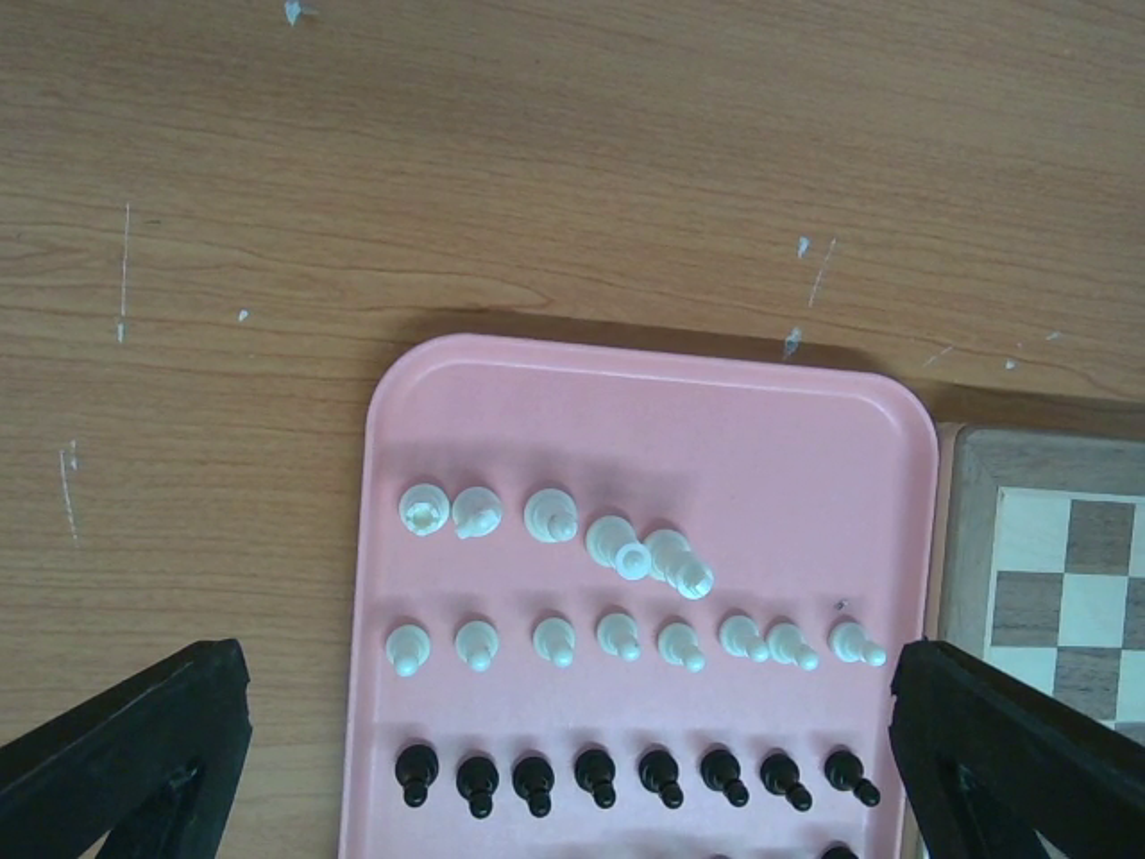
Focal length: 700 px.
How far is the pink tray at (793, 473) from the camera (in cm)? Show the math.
Physical size ≈ 22.0 cm
Opposite edges: (357, 593), (919, 630)
Apparent size = √((919 - 357)² + (630 - 593)²) = 563 px
Distance = focal length × physical size / apparent size = 700 × 22.0 / 563 = 27.4 cm
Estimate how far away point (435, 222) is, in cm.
25.4
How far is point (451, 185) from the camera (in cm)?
25.4
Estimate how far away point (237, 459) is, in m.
0.246
